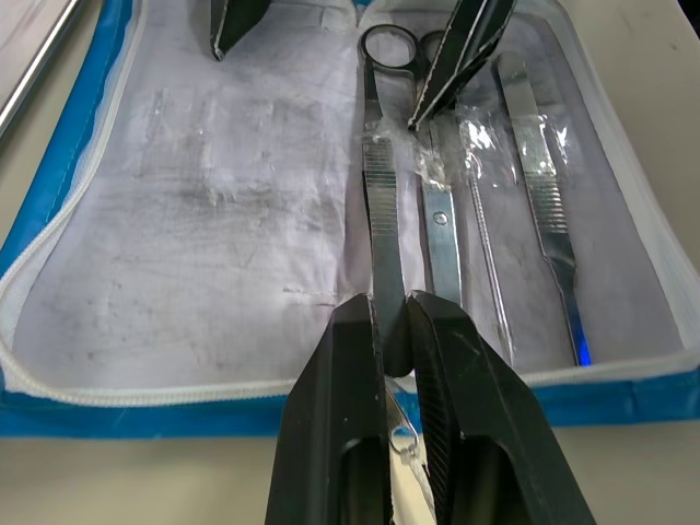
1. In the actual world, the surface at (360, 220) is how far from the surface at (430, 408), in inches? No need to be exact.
3
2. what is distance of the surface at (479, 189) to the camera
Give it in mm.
139
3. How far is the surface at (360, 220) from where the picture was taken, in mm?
128
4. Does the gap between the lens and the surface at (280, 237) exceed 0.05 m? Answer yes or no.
Yes
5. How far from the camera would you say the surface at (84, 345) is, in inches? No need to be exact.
4
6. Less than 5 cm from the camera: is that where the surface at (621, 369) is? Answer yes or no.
No
